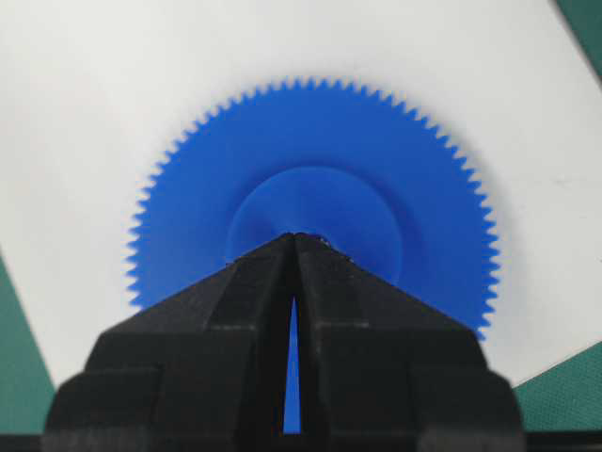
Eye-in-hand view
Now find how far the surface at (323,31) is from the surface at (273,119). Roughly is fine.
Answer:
around 0.05 m
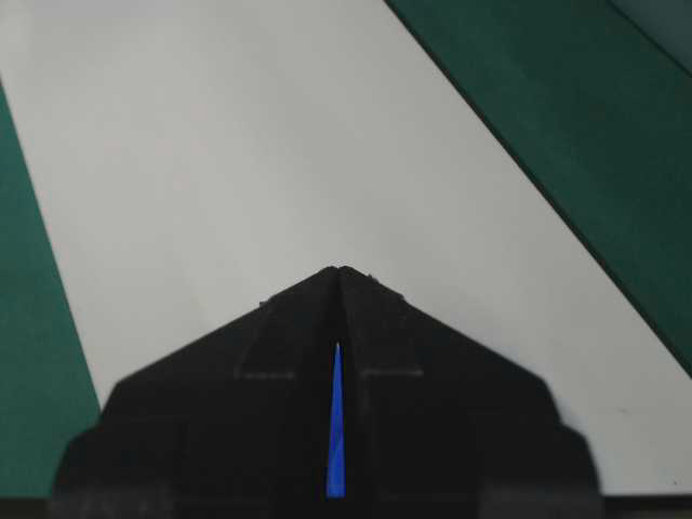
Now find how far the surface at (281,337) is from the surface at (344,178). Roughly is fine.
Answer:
around 0.26 m
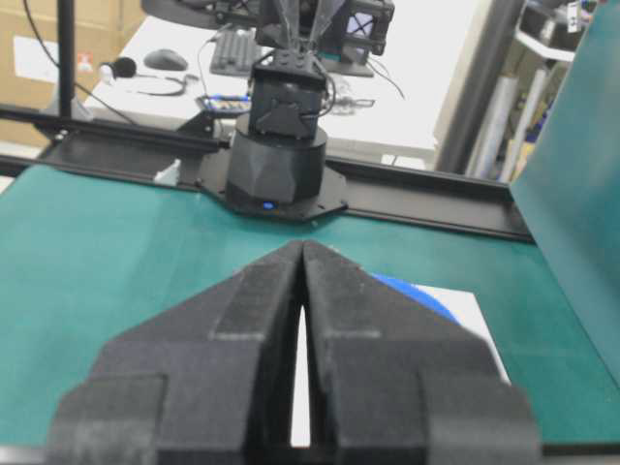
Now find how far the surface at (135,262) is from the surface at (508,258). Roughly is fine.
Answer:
around 0.42 m
